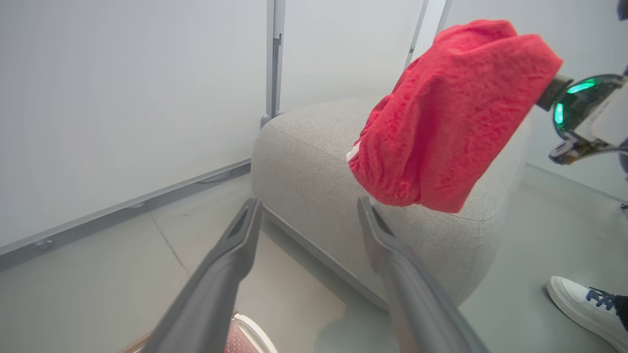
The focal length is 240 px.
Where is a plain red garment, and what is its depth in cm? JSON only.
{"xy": [443, 123], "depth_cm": 17.1}
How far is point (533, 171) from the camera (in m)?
1.247
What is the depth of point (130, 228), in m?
0.659
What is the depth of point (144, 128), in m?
0.600
